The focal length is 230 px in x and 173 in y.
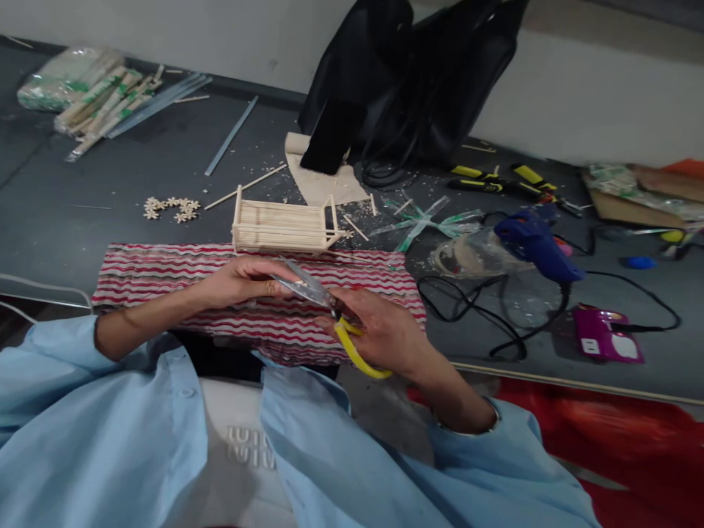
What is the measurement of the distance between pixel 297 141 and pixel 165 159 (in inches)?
9.37

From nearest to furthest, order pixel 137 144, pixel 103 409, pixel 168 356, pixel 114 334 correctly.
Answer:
1. pixel 103 409
2. pixel 114 334
3. pixel 168 356
4. pixel 137 144

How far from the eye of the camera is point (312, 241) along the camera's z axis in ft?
1.066

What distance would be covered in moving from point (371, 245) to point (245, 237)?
216 mm

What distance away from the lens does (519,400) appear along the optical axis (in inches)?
34.38

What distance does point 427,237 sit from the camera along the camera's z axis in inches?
18.96

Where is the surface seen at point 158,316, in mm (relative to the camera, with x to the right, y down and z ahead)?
(-207, 78, 201)

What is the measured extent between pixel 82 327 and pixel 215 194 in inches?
11.82

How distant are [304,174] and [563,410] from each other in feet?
3.372

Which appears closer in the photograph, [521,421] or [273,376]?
[273,376]

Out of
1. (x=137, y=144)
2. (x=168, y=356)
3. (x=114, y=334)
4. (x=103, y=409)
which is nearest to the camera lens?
(x=103, y=409)

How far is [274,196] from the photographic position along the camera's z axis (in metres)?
0.375

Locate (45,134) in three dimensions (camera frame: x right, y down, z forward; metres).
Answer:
(-0.479, -0.283, 0.228)

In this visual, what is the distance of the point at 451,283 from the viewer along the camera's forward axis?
459 mm

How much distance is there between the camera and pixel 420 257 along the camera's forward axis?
45.7 cm

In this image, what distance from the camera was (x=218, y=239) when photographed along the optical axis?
0.307 m

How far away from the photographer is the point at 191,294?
0.693ft

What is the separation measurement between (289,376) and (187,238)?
28.4cm

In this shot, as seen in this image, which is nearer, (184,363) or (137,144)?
(184,363)

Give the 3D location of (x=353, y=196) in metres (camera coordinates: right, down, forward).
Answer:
(-0.003, -0.159, 0.441)

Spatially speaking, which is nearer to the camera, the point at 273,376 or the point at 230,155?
the point at 273,376

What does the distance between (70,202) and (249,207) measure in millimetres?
270

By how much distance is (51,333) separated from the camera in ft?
0.495
